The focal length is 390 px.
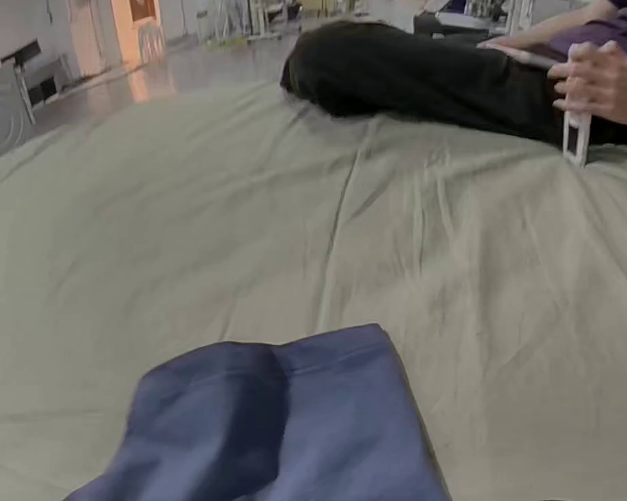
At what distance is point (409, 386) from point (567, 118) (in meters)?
0.415

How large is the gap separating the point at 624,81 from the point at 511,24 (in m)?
4.313

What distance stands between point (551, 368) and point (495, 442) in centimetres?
5.9

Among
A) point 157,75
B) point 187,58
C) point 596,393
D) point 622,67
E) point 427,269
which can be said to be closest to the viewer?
point 596,393

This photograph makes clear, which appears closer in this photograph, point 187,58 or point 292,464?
point 292,464

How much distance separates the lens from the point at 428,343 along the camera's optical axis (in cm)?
20.6

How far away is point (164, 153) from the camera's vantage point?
1.727ft

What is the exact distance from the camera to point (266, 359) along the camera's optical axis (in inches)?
7.86

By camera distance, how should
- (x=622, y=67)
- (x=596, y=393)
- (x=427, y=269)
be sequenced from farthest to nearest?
1. (x=622, y=67)
2. (x=427, y=269)
3. (x=596, y=393)

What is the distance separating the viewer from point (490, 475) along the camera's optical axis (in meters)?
0.139

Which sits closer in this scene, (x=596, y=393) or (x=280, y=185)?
(x=596, y=393)

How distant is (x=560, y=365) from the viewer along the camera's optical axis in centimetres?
17.6

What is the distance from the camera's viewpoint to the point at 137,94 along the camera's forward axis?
399.0 centimetres

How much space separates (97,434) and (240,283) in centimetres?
13.8

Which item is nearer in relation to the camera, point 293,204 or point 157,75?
point 293,204

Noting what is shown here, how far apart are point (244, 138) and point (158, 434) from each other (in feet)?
1.307

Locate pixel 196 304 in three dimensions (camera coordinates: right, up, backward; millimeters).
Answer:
(-83, -34, -266)

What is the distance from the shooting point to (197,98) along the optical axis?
761 millimetres

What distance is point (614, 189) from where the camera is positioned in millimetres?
315

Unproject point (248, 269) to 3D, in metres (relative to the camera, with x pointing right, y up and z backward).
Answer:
(-0.048, -0.013, -0.285)

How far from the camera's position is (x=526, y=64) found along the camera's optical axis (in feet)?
1.371

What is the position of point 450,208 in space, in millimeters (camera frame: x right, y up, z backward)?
(111, 38, -310)

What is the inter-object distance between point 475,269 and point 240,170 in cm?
27.7
